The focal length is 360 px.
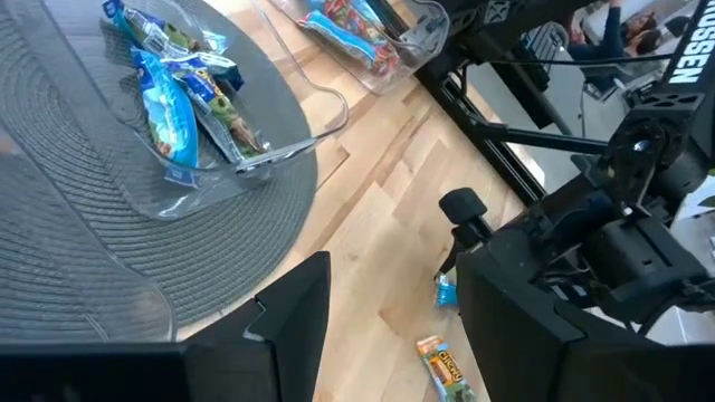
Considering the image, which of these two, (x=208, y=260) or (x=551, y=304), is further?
(x=208, y=260)

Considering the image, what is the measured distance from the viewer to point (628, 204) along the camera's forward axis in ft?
0.968

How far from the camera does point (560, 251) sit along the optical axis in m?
0.338

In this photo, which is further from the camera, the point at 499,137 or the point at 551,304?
the point at 499,137

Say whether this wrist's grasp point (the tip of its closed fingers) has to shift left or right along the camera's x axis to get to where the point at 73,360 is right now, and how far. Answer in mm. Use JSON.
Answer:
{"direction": "left", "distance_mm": 38}

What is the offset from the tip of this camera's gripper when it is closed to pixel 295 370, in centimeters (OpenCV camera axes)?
(-2.3, 1.3, -3.9)

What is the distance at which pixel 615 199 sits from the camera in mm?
309

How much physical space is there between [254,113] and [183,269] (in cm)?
18.5

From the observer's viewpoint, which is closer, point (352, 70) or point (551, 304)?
point (551, 304)

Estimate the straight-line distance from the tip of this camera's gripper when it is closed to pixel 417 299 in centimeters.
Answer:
33.0

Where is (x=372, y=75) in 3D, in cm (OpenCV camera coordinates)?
(1.8, -19.6, 55.0)

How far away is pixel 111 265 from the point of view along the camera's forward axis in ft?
0.827

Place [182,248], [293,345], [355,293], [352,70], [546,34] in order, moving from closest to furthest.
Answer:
1. [293,345]
2. [182,248]
3. [355,293]
4. [352,70]
5. [546,34]

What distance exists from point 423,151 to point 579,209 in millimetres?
272

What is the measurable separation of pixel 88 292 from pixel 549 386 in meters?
0.278

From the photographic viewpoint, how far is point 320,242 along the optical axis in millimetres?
371

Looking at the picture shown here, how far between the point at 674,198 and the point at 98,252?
0.455 metres

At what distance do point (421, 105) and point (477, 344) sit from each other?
578 millimetres

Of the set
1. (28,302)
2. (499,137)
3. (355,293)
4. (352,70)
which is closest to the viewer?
(28,302)

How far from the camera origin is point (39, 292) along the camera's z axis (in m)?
0.223

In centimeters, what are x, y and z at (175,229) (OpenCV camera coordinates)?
(-14.8, 2.0, 28.9)

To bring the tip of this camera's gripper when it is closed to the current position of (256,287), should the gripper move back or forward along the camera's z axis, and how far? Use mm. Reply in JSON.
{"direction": "forward", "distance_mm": 200}

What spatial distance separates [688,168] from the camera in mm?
292

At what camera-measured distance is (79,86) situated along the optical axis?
0.949 feet

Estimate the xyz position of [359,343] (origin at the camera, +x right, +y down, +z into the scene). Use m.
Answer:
(-0.001, 0.135, 0.349)

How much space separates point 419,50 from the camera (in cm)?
59.7

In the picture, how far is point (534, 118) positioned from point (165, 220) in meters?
0.922
